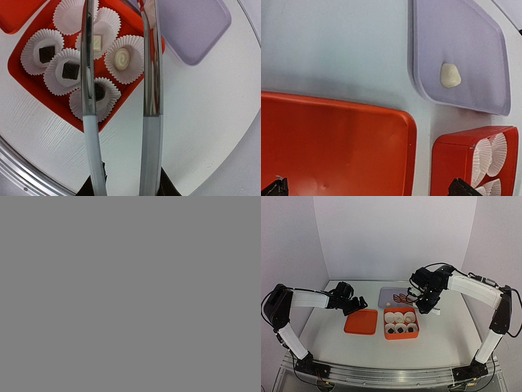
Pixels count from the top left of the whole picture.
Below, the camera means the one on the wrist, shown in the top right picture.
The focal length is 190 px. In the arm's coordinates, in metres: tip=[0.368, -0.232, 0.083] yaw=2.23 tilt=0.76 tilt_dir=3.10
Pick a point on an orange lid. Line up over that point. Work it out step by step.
Orange lid: pixel (319, 150)
Where the gripper would land: (324, 164)
Gap right in the picture ≈ -0.005 m
Gap up in the picture ≈ 0.014 m
Picture right, in the arm's axes = (cos(yaw), sin(yaw)) = (cos(2.23), sin(2.23)) = (-0.612, 0.790)
Picture up, in the arm's axes = (-sin(yaw), cos(yaw)) = (-0.790, -0.612)
Move = gap right × picture right + gap up × picture up = -0.005 × (-0.612, 0.790) + 0.014 × (-0.790, -0.612) = (-0.008, -0.013) m
New position = tip + move = (0.368, -0.232) + (-0.008, -0.013) = (0.360, -0.245) m
Length of the move = √((-0.008)² + (-0.013)²) = 0.015 m
Lined up to begin with (within 0.02 m)? 0.015 < 0.02, so yes
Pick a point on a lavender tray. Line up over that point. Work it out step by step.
Lavender tray: pixel (462, 33)
Where the gripper would land: (324, 164)
Gap right in the picture ≈ 0.224 m
Gap up in the picture ≈ 0.180 m
Picture right, in the arm's axes = (cos(yaw), sin(yaw)) = (cos(2.23), sin(2.23)) = (-0.612, 0.790)
Picture up, in the arm's axes = (-sin(yaw), cos(yaw)) = (-0.790, -0.612)
Move = gap right × picture right + gap up × picture up = 0.224 × (-0.612, 0.790) + 0.180 × (-0.790, -0.612) = (-0.279, 0.067) m
New position = tip + move = (0.368, -0.232) + (-0.279, 0.067) = (0.089, -0.165) m
Length of the move = √((-0.279)² + 0.067²) = 0.287 m
Lined up to begin with (within 0.02 m)? 0.287 ≥ 0.02, so no
